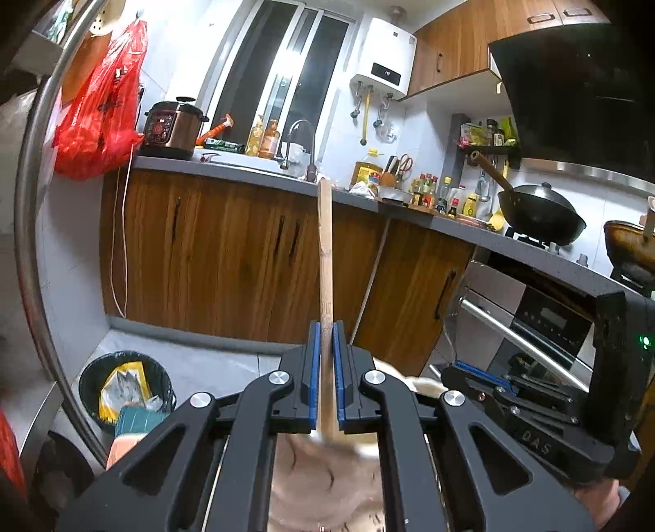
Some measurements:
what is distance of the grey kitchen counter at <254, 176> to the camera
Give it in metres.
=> Approximately 0.834m.
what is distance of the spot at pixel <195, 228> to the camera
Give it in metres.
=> Approximately 0.853m.
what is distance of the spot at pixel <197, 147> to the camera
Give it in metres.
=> Approximately 1.234m.
